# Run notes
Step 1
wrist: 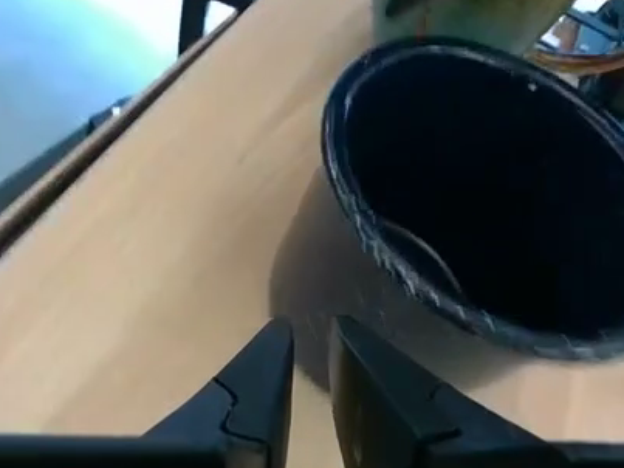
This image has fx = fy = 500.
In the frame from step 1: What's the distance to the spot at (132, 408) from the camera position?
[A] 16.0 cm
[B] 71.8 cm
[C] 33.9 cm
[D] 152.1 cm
[A] 16.0 cm
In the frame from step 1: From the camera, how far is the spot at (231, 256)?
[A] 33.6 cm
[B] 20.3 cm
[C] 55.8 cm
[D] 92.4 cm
[B] 20.3 cm
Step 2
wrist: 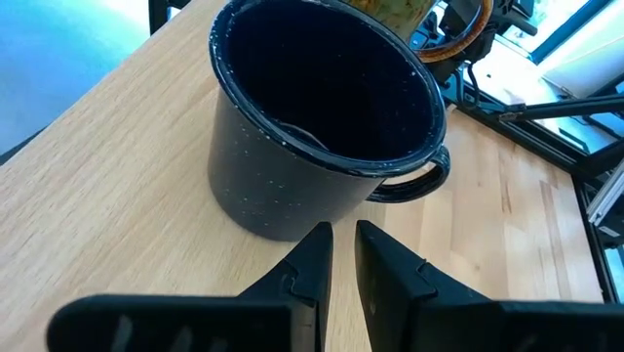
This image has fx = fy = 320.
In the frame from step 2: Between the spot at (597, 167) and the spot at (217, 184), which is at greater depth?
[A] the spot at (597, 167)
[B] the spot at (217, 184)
[A] the spot at (597, 167)
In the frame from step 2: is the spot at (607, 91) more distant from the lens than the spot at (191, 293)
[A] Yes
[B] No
[A] Yes
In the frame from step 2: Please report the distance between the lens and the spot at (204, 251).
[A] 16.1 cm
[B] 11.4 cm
[A] 16.1 cm
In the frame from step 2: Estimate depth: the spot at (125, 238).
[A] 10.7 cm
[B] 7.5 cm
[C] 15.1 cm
[C] 15.1 cm
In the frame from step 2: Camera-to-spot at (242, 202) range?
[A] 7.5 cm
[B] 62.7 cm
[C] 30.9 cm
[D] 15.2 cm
[D] 15.2 cm
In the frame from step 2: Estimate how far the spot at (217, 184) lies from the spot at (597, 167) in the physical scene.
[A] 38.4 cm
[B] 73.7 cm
[B] 73.7 cm
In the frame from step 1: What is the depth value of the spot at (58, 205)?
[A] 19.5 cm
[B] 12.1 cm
[A] 19.5 cm
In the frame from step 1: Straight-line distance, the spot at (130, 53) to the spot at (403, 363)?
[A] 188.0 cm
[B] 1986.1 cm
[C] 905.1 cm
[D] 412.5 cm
[A] 188.0 cm
